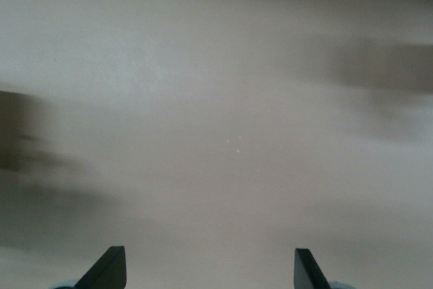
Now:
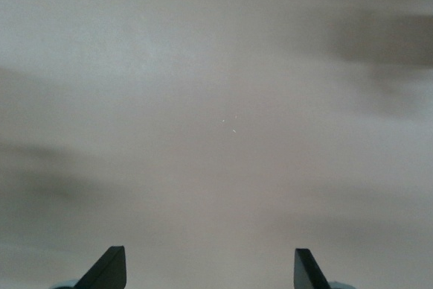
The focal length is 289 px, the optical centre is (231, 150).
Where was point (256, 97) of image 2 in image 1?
[260, 118]
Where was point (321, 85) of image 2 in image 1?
[323, 108]
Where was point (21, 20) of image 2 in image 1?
[36, 41]
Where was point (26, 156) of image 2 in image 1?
[32, 171]
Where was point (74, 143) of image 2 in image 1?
[81, 159]
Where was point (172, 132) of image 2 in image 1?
[177, 151]
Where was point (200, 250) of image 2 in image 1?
[201, 269]
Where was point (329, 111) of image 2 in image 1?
[331, 133]
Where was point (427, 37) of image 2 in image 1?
[424, 65]
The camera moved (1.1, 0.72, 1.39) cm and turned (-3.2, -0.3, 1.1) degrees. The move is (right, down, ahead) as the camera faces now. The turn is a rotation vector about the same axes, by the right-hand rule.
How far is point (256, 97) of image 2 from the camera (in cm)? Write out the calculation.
In image 1: (260, 118)
Lens distortion: small
With the camera's turn undone = (260, 118) rotated by (3.2, 0.3, -1.1) degrees = (261, 101)
Parallax in x = 261 - 256 = 5 px, too small to triangulate
Estimated depth ~ 59.1 cm
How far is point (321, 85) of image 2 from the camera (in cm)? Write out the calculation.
In image 1: (323, 108)
Lens distortion: small
With the camera's turn undone = (323, 108) rotated by (3.2, 0.3, -1.1) degrees = (325, 89)
Parallax in x = 325 - 321 = 4 px, too small to triangulate
Estimated depth ~ 57.9 cm
